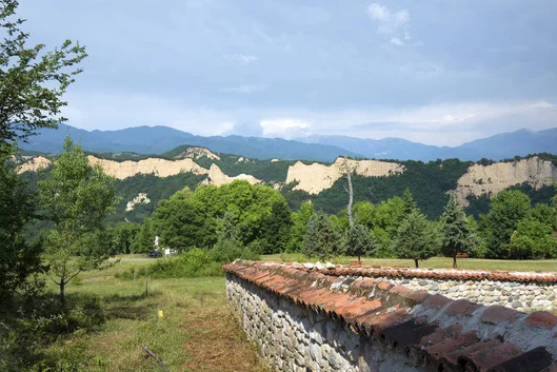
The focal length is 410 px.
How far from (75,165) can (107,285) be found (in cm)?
1159

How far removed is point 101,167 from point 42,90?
580 cm

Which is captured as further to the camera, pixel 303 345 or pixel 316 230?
pixel 316 230

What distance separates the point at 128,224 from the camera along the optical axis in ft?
247

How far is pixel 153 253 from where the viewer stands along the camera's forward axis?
59.7 m

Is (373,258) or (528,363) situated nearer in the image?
(528,363)

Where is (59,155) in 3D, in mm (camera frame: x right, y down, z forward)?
(-7563, -1053, 14365)

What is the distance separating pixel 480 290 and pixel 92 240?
1251 cm

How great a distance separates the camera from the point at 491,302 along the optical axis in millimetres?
12010

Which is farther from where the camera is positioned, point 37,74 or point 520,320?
point 37,74

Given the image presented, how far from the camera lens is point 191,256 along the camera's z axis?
92.0 feet

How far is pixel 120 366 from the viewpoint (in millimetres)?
7907

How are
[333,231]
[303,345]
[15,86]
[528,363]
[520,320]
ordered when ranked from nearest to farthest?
[528,363] < [520,320] < [303,345] < [15,86] < [333,231]

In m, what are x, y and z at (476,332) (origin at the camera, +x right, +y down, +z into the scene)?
(1.14, 0.84, 2.33)

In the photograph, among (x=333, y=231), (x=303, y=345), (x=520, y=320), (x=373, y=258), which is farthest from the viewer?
(x=373, y=258)

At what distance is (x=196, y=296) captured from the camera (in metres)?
17.1

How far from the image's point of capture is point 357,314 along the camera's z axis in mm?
3374

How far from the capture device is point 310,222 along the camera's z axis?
51259 millimetres

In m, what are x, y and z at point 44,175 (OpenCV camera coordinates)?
(-7.89, -0.35, 14.05)

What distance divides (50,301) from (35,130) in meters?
6.17

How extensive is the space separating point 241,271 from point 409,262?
31152mm

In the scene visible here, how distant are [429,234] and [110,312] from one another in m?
22.4

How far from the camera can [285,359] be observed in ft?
18.8
